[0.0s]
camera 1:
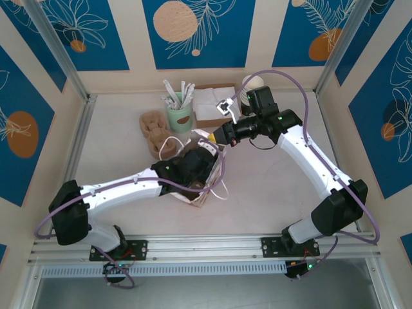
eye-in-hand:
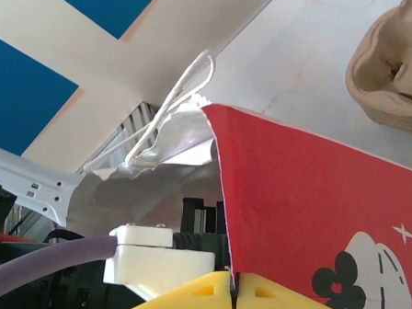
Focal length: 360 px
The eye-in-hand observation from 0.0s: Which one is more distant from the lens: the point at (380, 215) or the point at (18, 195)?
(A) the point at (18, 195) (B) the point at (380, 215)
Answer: A
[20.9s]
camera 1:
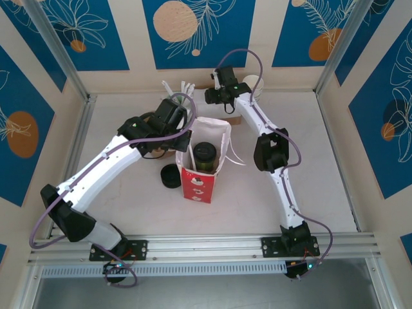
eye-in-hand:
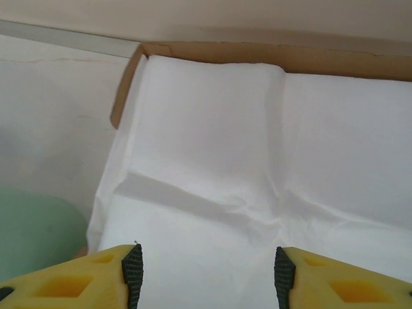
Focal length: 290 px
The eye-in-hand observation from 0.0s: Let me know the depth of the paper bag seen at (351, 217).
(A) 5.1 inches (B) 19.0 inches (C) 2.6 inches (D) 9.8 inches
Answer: A
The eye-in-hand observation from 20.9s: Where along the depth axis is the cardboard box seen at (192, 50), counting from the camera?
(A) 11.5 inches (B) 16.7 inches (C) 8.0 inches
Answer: C
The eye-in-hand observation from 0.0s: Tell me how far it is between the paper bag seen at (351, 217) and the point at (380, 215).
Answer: 0.7 inches
